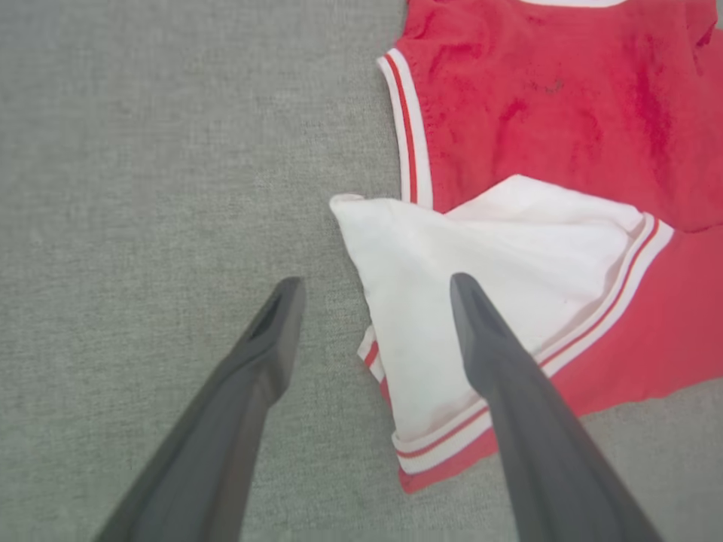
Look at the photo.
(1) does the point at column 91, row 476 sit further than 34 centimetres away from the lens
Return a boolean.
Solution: false
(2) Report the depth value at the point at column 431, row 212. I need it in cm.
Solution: About 16.0 centimetres.
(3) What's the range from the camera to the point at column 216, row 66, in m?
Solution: Estimated at 0.192 metres.
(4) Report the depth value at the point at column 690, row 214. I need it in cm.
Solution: The depth is 19.1 centimetres.
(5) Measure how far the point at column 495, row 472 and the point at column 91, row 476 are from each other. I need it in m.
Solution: 0.168 metres
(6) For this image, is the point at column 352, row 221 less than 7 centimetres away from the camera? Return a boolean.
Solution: false
